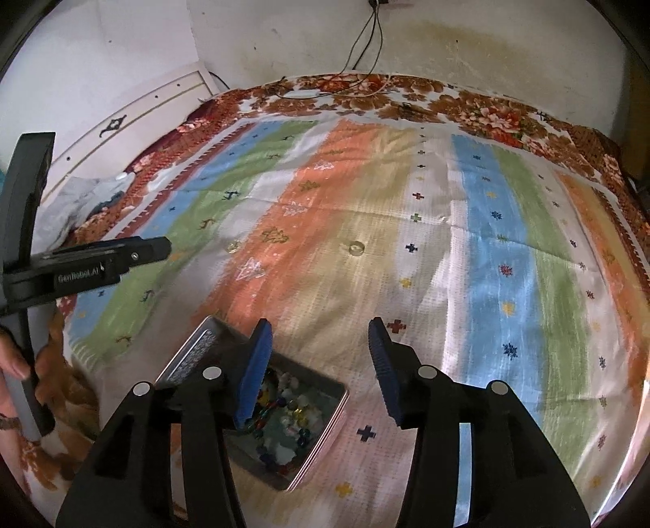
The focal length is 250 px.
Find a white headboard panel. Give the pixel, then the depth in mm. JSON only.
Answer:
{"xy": [134, 118], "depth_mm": 677}

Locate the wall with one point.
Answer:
(366, 41)

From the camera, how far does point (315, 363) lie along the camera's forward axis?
234mm

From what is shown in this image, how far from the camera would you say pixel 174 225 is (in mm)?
410

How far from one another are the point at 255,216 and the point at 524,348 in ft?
1.403

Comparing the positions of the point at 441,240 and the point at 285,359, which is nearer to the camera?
the point at 285,359

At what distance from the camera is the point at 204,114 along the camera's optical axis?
857 mm

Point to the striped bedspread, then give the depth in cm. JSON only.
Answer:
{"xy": [488, 264], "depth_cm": 28.3}

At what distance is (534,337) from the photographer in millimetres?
212

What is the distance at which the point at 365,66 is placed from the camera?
30.47 inches

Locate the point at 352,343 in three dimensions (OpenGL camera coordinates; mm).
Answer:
(29, -79, -245)

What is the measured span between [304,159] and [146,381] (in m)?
0.494

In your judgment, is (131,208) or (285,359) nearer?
(285,359)

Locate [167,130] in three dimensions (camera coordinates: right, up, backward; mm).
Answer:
(-690, 599, -821)

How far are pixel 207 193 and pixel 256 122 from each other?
16.95 inches

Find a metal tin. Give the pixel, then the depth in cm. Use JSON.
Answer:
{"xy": [195, 353], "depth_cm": 19.6}

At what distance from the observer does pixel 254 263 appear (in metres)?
0.326

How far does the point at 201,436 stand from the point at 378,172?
0.469 m

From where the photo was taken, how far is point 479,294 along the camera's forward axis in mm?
260

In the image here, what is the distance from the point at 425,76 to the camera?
28.33 inches

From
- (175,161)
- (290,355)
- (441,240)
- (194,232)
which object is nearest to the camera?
(290,355)
